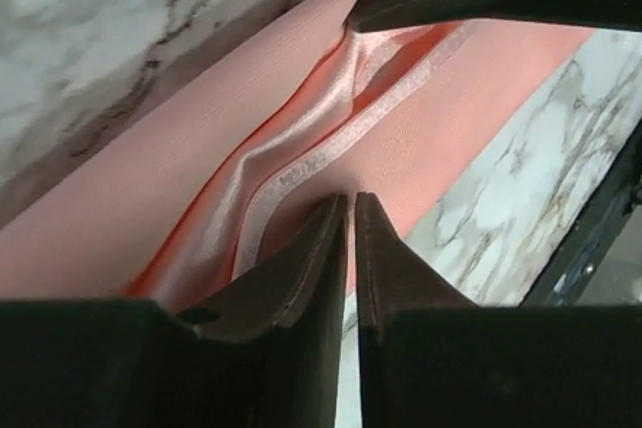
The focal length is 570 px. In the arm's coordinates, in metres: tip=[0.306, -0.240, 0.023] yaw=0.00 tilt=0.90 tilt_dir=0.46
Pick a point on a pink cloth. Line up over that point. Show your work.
Pink cloth: pixel (322, 109)
Spot straight below the gripper: (344, 203)
Offset right in the image ≈ -0.009 m
Offset up in the image ≈ 0.032 m
Image right, in the arm's axes = (cos(yaw), sin(yaw)) = (cos(0.00), sin(0.00)) = (1.000, 0.000)
Image up, in the arm's axes = (-sin(yaw), cos(yaw)) = (0.000, 1.000)
Move = offset right × image right + offset up × image up = -0.009 × (1.000, 0.000) + 0.032 × (0.000, 1.000) = (-0.009, 0.032) m
Target = tip + move = (0.306, -0.240) + (-0.009, 0.032) = (0.297, -0.208) m
Length of the move = √((-0.009)² + 0.032²) = 0.033 m
Already lined up (within 0.02 m)? 0.033 ≥ 0.02, so no
